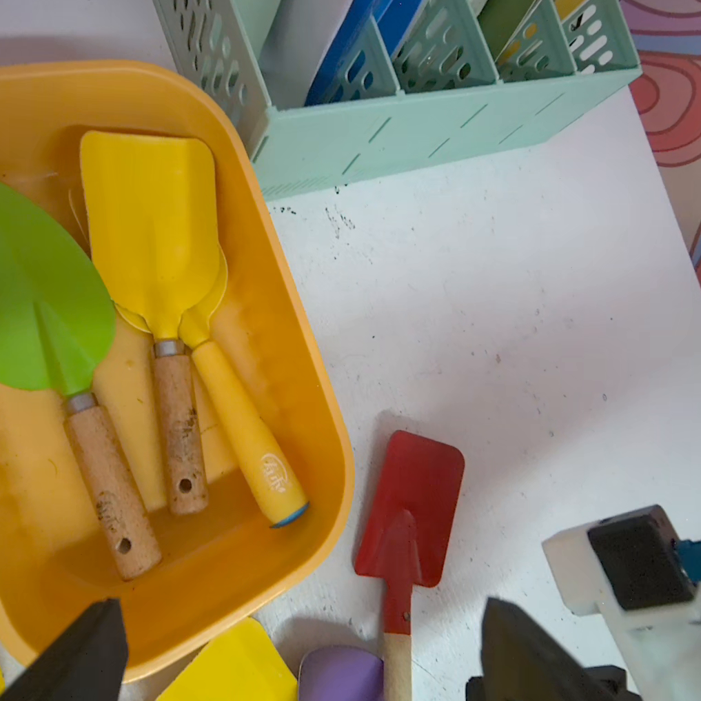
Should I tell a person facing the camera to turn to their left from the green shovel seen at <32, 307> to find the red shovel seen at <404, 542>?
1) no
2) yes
2
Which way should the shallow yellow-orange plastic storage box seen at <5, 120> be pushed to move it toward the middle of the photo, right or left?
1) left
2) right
2
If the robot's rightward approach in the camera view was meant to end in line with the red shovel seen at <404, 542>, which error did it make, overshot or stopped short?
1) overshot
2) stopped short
2
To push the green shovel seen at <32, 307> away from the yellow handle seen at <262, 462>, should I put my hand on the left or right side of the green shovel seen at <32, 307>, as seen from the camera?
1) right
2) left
1
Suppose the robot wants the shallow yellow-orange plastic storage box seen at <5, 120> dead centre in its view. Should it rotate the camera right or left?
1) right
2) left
2
